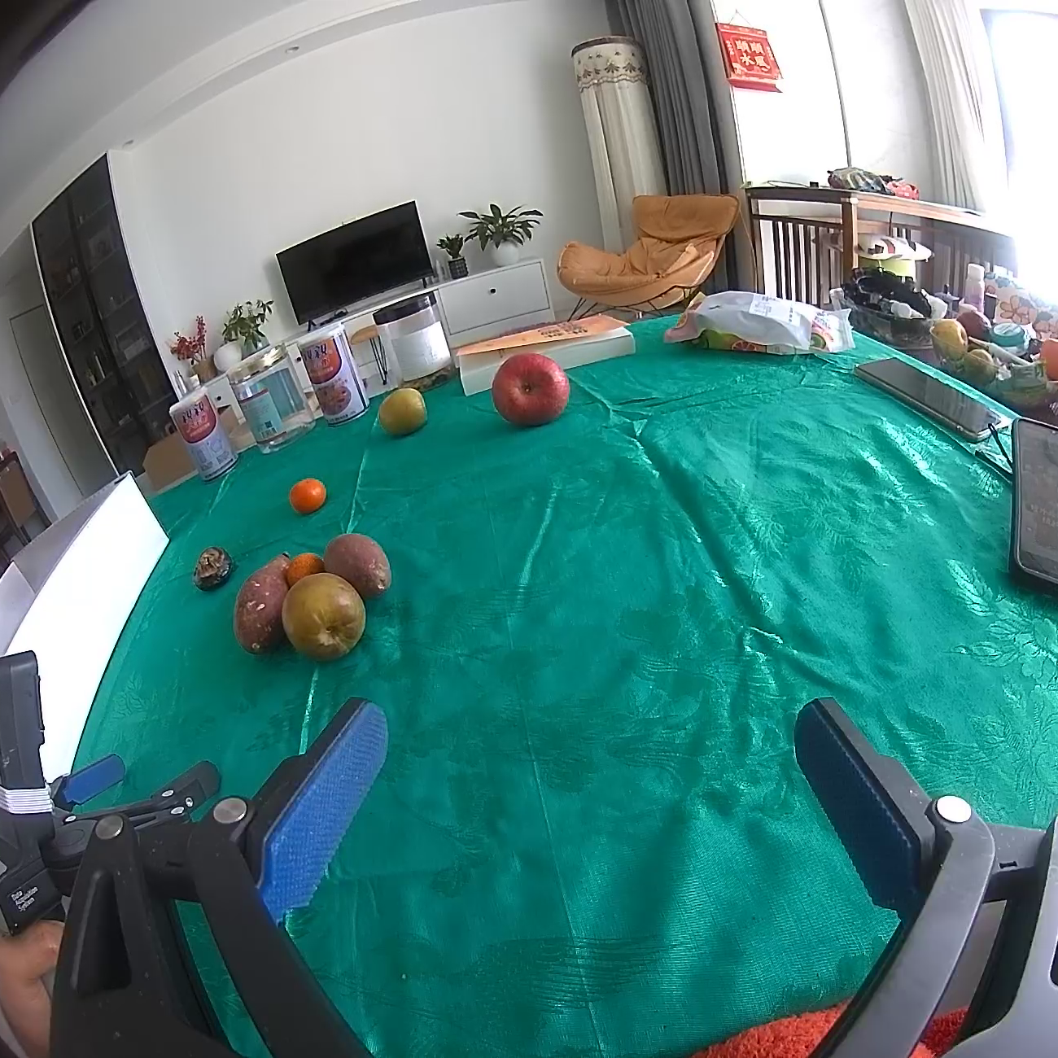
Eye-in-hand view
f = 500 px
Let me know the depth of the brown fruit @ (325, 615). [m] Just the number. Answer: 0.240
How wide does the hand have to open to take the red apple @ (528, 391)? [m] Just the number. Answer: 0.067
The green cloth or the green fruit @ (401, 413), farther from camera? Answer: green fruit
